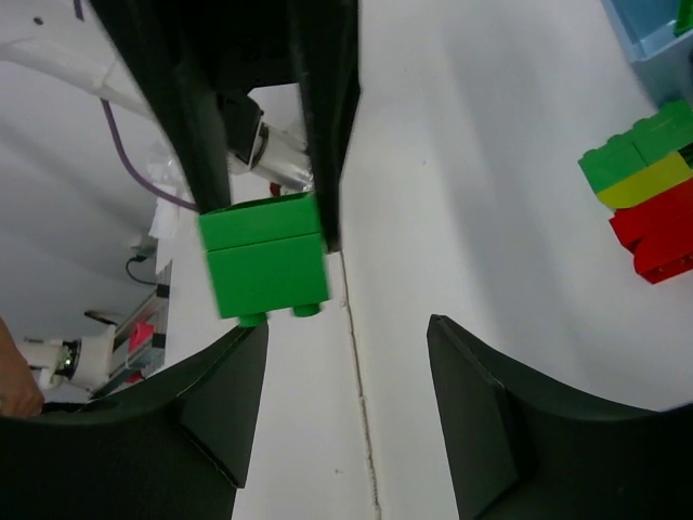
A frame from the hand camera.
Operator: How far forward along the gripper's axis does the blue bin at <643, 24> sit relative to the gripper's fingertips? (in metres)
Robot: 0.222 m
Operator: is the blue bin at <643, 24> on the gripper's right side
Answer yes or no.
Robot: yes
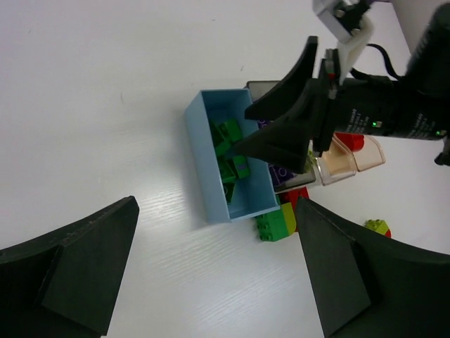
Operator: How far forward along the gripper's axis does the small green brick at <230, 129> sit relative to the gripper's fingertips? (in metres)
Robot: 0.211 m
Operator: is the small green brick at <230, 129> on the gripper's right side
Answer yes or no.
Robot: yes
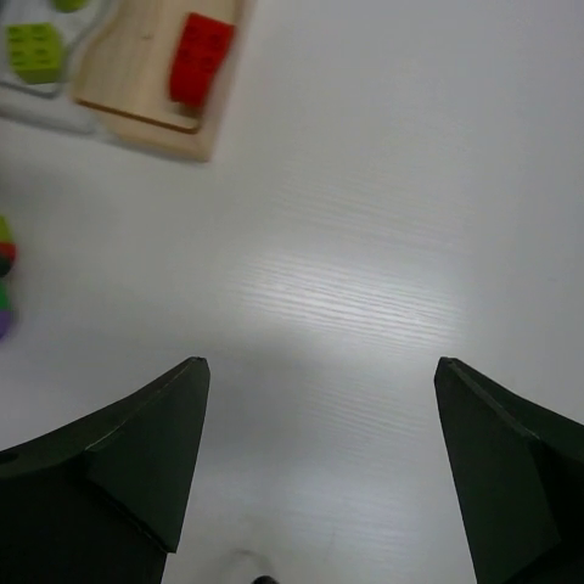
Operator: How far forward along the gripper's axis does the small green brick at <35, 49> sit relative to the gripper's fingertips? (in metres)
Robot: 0.260 m
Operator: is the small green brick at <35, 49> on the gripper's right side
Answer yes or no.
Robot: no
